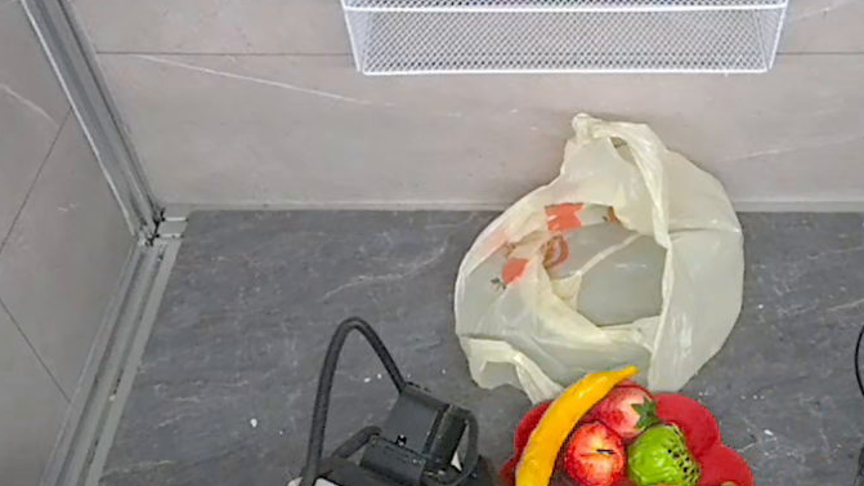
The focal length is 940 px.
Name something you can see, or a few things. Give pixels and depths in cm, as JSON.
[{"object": "red fake strawberry", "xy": [629, 409], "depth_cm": 94.6}, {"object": "red fake apple", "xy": [595, 459], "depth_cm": 92.7}, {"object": "green fake fruit", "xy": [661, 455], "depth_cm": 92.6}, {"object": "cream plastic bag orange print", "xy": [627, 259], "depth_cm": 117.2}]
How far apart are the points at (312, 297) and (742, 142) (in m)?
0.57
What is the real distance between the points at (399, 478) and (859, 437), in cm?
54.1
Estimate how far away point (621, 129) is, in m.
0.98
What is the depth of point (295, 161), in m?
1.19
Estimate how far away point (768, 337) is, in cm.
110.6
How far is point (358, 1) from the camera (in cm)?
89.6
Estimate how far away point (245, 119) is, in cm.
114.3
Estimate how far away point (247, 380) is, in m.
1.06
